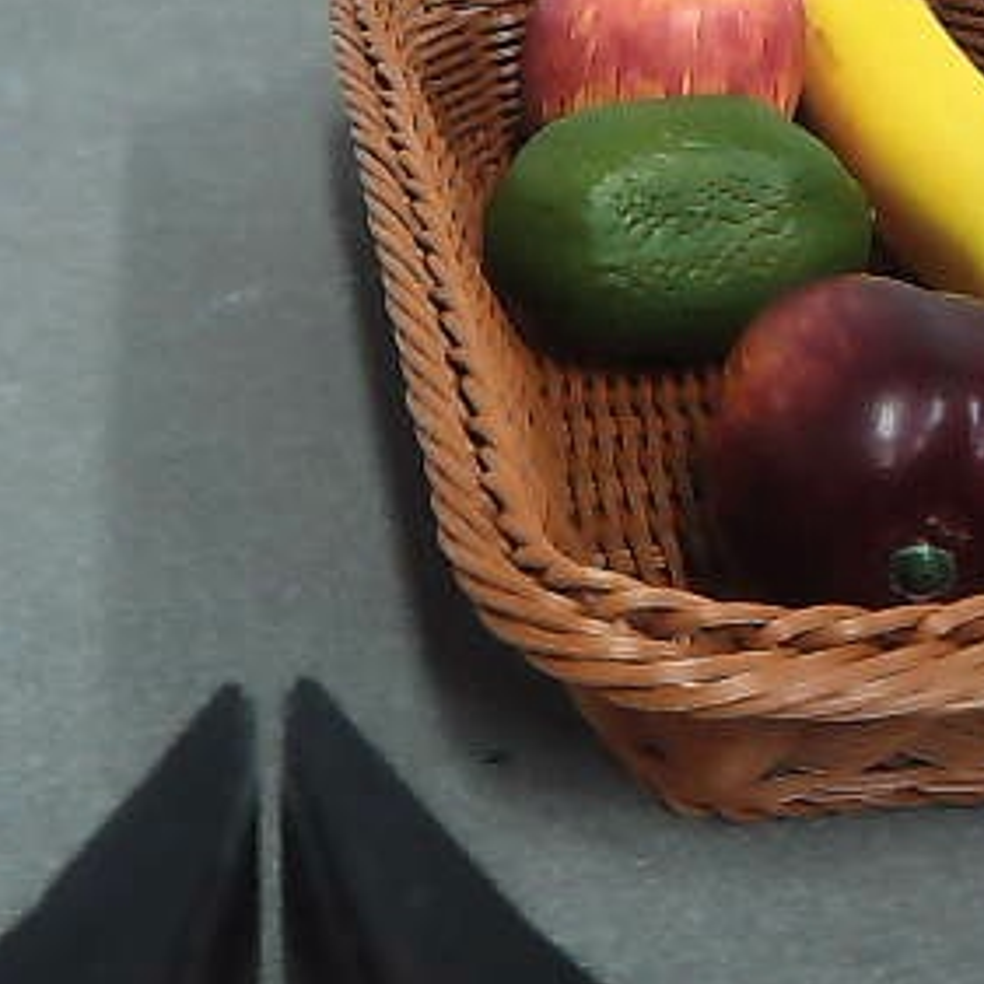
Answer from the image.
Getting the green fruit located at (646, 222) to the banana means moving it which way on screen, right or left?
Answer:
right
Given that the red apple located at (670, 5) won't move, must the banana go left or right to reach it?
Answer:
left
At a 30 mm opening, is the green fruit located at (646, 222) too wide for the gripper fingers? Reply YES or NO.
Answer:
YES
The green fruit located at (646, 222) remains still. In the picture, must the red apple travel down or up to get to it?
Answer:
down
